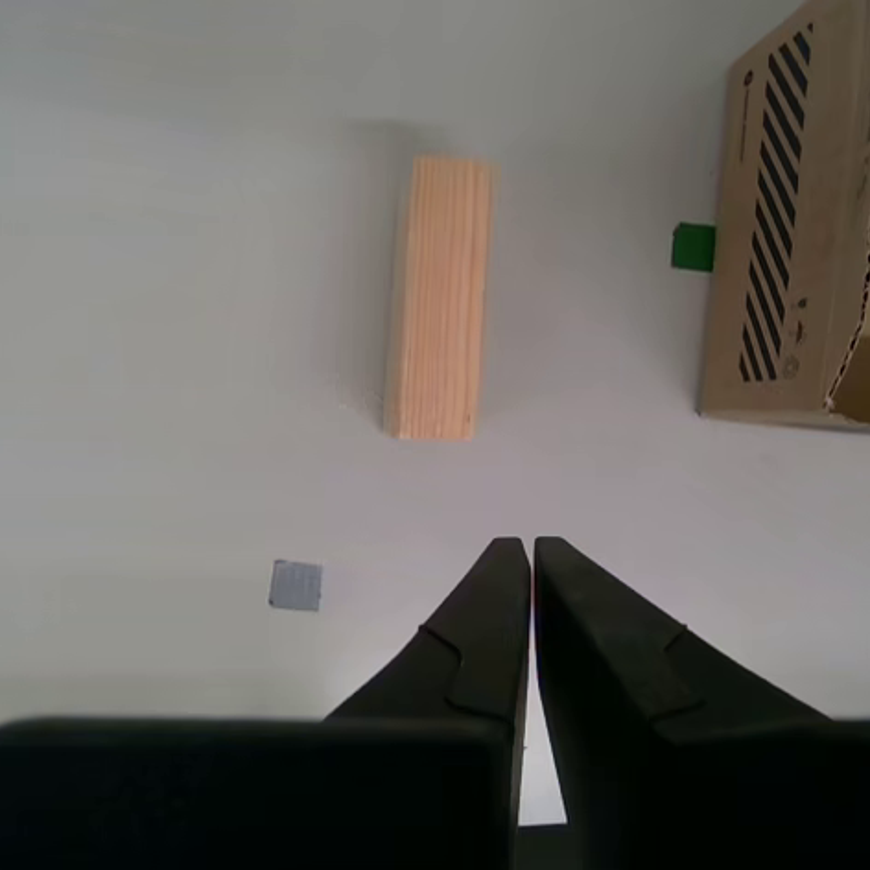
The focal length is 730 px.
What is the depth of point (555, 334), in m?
0.381
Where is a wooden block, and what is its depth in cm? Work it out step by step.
Location: (435, 336)
Opposite edges: (430, 437), (448, 160)
Size in pixels = √((448 − 430)² + (437 − 160)²) = 278 px
Physical size ≈ 11.1 cm
Distance = focal length × physical size / size in pixels = 730 × 11.1 / 278 = 29.1 cm
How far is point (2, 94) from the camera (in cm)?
32.0
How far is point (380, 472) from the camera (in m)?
0.367
